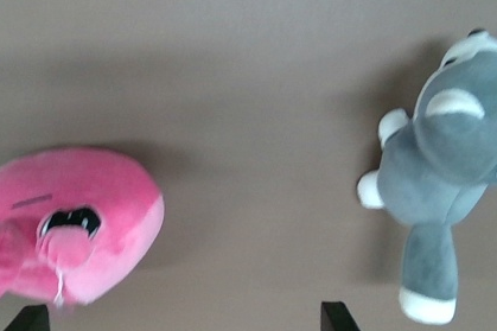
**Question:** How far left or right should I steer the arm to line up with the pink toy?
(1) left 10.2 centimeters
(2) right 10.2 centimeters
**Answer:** 1

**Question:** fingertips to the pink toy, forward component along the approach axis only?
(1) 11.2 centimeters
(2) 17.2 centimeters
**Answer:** 2

